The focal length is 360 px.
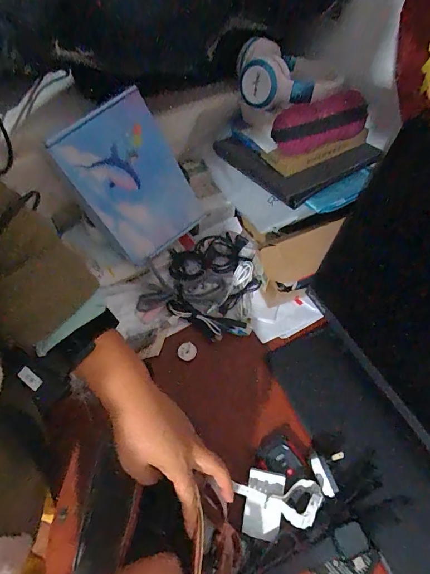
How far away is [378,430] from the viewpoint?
1.792 ft

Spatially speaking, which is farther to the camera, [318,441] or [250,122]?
[250,122]

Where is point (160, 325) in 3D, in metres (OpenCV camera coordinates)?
(-0.101, 0.070, 0.667)

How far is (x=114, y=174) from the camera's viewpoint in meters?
0.60

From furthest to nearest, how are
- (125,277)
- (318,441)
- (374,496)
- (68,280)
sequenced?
(125,277), (318,441), (374,496), (68,280)

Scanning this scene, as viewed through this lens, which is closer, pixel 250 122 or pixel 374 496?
pixel 374 496

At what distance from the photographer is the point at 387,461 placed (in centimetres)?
52.4

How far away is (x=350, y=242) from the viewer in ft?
1.95

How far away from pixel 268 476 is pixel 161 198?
0.48 meters

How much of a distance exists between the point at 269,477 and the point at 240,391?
148 millimetres

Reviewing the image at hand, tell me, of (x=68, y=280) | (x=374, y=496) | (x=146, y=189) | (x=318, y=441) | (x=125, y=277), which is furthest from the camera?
(x=125, y=277)

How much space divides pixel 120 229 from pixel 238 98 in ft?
1.08

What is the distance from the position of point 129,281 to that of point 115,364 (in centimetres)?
35.0

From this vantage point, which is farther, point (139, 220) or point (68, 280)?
point (139, 220)

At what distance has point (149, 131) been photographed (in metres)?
0.61

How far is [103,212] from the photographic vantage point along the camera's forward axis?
1.999 feet

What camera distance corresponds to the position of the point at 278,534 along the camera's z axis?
1.592 feet

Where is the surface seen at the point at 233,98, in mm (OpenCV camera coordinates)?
(35, -357, 690)

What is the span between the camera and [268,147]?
64.8 cm

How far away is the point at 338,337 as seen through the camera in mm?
622

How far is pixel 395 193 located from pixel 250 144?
28.9cm

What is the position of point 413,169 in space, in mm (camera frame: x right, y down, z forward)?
(254, -151, 466)

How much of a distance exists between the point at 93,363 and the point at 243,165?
49.6 centimetres
